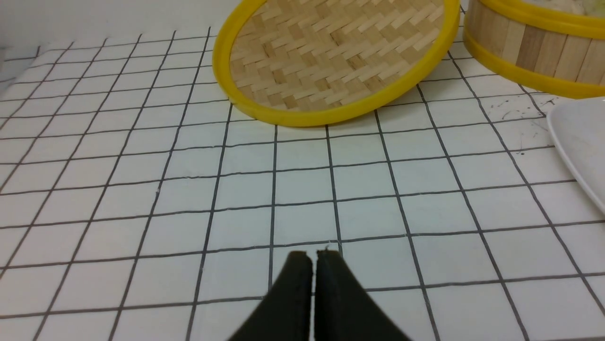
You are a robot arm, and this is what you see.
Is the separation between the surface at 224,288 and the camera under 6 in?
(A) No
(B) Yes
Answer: A
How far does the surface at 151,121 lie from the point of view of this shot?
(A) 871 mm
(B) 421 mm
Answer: B
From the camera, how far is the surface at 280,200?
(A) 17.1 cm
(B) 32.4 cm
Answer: B
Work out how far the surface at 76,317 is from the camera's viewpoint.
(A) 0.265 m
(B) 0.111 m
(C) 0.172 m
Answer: A
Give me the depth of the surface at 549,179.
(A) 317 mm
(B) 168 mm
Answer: A
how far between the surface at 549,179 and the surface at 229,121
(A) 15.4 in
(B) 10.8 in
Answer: B
